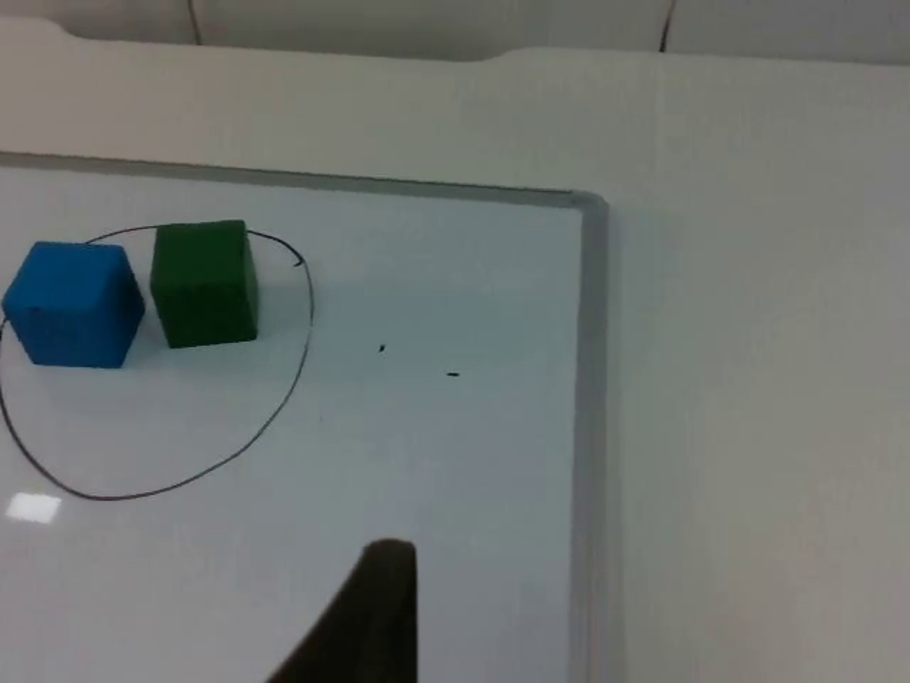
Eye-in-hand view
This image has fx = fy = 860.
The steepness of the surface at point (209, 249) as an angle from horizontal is 2°.
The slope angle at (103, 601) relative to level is 0°.
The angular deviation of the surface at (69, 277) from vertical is 87°.
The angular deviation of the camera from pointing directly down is 43°.
